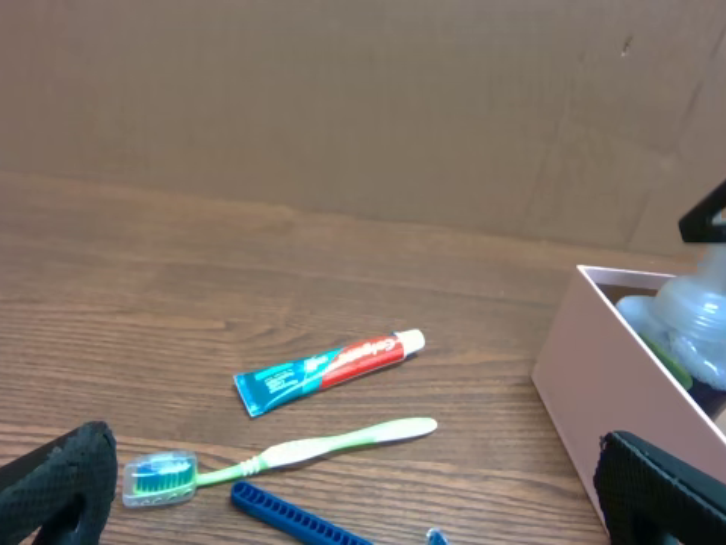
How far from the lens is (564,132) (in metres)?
0.569

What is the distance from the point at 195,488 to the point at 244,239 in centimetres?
30.1

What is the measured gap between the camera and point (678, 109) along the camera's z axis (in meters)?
0.558

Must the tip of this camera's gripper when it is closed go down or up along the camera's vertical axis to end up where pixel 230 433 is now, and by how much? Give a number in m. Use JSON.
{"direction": "down", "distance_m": 0.065}

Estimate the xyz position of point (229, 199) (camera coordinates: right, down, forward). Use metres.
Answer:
(-0.165, -0.090, 0.605)

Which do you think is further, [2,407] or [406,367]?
[406,367]

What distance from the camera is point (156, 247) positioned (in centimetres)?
48.2

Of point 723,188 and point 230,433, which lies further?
point 230,433

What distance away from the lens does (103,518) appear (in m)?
0.091

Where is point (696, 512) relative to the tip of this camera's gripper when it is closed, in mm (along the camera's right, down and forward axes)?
(48, 0, -26)

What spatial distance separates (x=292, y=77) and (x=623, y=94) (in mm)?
370

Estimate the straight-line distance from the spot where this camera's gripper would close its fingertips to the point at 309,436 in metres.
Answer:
0.226

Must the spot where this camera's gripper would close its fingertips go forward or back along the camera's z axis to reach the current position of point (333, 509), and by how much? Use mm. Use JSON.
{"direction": "forward", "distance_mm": 172}

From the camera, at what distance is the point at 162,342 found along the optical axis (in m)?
0.363

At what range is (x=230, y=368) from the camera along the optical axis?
351mm

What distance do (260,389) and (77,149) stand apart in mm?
428

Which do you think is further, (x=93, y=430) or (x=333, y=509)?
(x=333, y=509)

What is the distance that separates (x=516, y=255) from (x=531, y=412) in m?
0.266

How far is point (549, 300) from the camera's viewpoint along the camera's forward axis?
19.89 inches

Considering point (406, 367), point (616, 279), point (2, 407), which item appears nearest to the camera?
point (2, 407)

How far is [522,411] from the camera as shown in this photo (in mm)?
356

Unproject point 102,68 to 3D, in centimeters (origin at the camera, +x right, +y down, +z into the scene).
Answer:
(-28.4, -22.1, 52.8)

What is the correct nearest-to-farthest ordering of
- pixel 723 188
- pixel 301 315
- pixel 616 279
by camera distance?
pixel 723 188 → pixel 616 279 → pixel 301 315

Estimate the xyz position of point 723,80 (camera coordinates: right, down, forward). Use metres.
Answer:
(0.401, -0.213, 0.543)

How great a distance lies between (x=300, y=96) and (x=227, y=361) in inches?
12.73

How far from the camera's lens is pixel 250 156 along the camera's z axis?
1.900ft

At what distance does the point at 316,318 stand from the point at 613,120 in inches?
16.43
